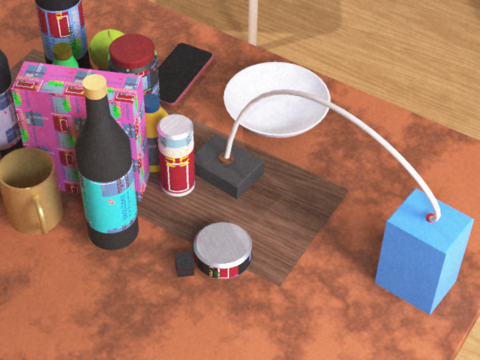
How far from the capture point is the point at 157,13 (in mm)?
1844

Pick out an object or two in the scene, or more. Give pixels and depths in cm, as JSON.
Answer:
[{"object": "mug", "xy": [34, 201], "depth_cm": 141.9}, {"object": "bowl", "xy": [276, 109], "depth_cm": 167.2}]

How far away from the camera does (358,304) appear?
4.635 feet

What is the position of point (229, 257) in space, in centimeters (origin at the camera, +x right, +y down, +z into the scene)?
(-1.4, 11.1, 142.1)

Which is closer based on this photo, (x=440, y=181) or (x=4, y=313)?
(x=4, y=313)

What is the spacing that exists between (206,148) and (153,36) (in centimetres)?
32.9

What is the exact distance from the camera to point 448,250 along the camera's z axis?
1299mm

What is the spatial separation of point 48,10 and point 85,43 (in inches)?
4.29

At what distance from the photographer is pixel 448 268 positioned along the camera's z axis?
134.9cm

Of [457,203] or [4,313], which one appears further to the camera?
[457,203]

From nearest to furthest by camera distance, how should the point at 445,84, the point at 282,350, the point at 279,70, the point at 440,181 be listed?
the point at 282,350 < the point at 440,181 < the point at 279,70 < the point at 445,84

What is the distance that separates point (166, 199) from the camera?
5.053 feet

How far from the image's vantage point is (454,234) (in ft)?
4.315

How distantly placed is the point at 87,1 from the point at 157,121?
0.464 metres

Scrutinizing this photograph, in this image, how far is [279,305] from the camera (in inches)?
55.52

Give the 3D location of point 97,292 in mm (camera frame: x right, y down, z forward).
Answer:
(-204, 160, 1422)

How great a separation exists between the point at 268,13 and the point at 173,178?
6.056 feet

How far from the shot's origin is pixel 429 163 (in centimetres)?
159.8
